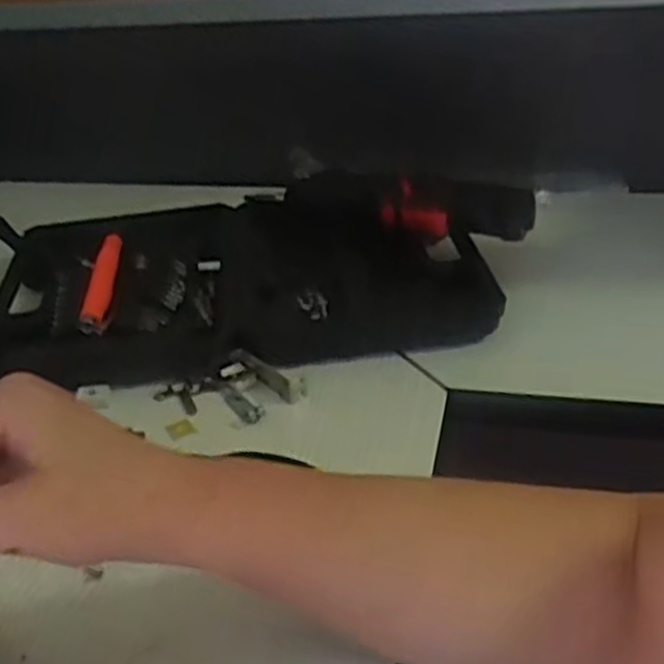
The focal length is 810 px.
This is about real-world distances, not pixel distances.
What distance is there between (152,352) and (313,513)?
242 mm

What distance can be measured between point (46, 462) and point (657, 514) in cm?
24.9

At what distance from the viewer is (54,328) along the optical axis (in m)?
0.53

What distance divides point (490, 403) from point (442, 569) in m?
0.19

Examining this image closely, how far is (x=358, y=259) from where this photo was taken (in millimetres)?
558

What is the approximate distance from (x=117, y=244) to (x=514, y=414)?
32.9cm

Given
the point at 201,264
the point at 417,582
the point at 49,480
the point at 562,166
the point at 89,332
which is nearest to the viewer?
the point at 49,480

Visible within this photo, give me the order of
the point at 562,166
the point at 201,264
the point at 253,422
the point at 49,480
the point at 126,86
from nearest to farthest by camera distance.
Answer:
the point at 49,480 < the point at 253,422 < the point at 201,264 < the point at 562,166 < the point at 126,86

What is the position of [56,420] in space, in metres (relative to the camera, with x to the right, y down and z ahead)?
(-0.094, 0.030, 0.272)

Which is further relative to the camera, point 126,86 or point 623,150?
point 126,86

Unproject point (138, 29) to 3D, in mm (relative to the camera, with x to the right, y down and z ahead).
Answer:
(-169, -262, 721)

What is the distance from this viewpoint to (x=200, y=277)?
592 mm

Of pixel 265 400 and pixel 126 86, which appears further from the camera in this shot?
pixel 126 86

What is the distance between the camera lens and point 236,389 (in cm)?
49.3

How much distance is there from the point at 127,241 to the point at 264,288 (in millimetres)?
135

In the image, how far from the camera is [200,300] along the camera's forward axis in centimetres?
56.4

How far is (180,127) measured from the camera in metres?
0.80

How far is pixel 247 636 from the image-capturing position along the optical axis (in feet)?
1.09

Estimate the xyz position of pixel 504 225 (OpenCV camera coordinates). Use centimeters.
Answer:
(11.5, -7.0, 55.3)

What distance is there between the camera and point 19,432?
0.872 feet

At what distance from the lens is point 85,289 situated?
0.58 meters

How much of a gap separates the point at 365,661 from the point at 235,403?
0.648 ft

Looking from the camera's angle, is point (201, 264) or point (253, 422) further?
point (201, 264)
